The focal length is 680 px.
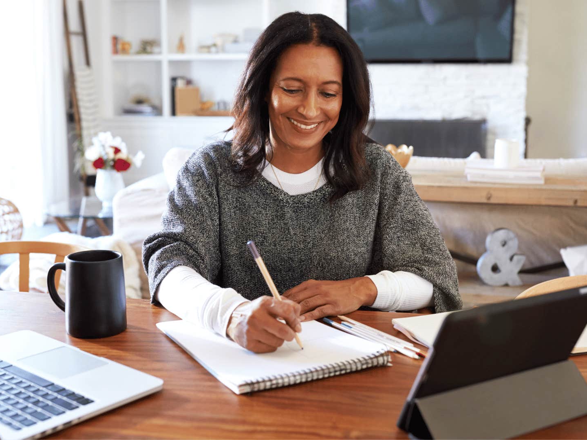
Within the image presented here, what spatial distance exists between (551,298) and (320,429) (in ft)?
0.81

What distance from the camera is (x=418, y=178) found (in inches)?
104

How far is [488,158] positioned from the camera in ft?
17.6

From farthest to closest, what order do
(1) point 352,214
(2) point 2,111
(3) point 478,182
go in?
(2) point 2,111 → (3) point 478,182 → (1) point 352,214

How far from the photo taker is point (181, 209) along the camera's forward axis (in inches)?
46.6

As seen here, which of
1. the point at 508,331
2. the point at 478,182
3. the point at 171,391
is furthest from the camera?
the point at 478,182

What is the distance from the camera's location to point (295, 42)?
120cm

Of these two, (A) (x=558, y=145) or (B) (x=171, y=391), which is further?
(A) (x=558, y=145)

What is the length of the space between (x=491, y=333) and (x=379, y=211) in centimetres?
69

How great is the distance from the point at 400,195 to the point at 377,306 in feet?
0.81

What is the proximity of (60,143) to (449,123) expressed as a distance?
3.01 meters

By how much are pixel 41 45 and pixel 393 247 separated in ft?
14.4

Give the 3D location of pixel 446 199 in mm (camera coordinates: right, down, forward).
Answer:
(560, -74, 2493)

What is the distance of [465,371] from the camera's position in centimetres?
62

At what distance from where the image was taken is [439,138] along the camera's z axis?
5.31m

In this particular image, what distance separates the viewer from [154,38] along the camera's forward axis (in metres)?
5.99

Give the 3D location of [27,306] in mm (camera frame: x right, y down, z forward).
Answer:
(-417, 135, 1046)

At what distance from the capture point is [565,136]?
5.65 meters

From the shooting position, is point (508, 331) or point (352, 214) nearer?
point (508, 331)

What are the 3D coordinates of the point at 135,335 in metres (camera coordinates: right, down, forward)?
(-0.21, 0.16, 0.91)

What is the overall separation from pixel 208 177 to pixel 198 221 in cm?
10

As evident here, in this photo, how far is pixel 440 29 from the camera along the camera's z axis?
534cm

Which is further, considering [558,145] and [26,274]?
[558,145]
